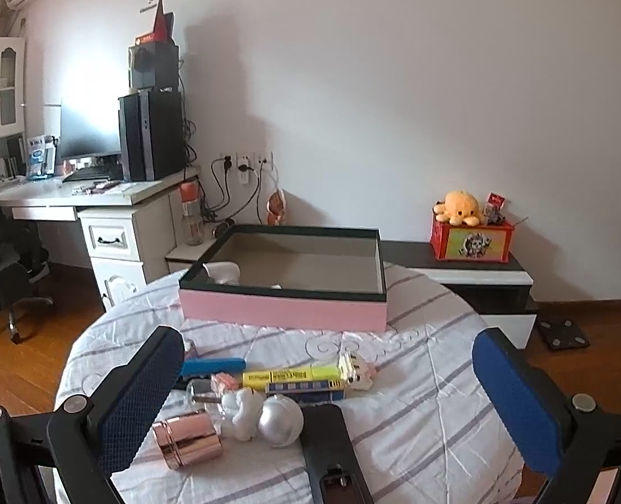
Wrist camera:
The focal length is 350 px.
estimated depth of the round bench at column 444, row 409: 299 mm.
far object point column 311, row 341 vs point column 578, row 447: Point column 311, row 341.
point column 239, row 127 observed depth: 1456 mm.
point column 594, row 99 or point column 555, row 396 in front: Point column 555, row 396.
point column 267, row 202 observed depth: 1556 mm.
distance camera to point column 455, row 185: 1399 mm.
